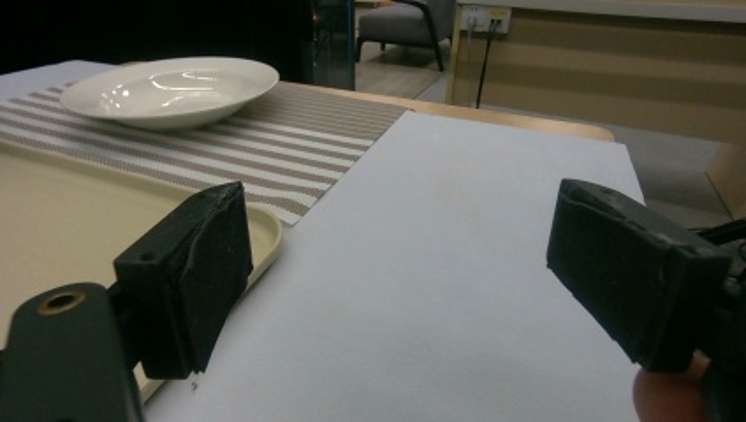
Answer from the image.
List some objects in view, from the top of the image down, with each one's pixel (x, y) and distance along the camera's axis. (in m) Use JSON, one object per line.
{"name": "gray armchair", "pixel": [423, 23], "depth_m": 2.850}
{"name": "white plate", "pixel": [178, 92], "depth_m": 0.461}
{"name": "striped placemat", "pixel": [291, 145], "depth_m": 0.365}
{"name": "beige tray", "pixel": [64, 220], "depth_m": 0.255}
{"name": "white paper sheet", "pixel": [421, 287], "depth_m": 0.215}

